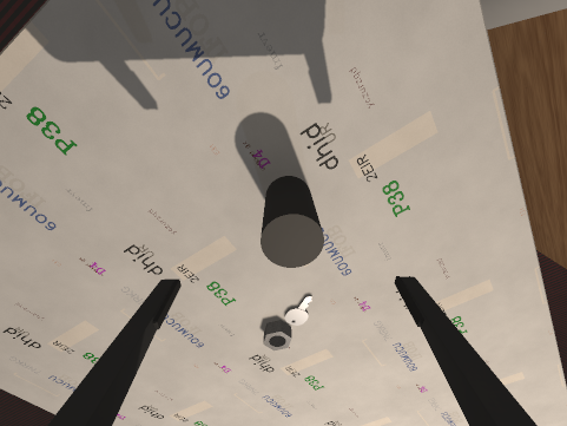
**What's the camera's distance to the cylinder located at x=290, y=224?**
13.3 centimetres

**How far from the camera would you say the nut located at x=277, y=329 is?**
24.4 centimetres

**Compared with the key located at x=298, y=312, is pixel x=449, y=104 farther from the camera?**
no

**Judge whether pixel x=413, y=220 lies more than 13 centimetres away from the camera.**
yes

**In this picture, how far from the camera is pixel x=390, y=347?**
27.7 centimetres

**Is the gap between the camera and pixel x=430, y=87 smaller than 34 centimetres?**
yes

